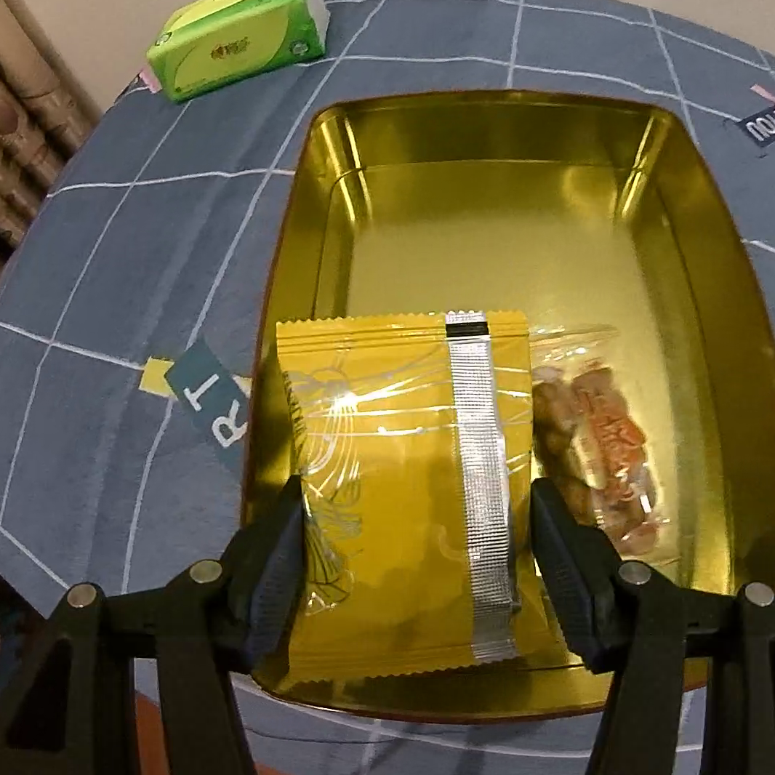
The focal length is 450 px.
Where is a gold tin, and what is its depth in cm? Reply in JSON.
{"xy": [571, 211], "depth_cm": 20.3}
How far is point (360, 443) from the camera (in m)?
0.103
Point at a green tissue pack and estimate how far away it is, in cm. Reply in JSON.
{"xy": [259, 25], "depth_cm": 23.8}
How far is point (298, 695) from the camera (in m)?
0.101
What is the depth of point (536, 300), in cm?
18.8
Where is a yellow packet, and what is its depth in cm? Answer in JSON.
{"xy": [400, 536], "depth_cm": 10.0}
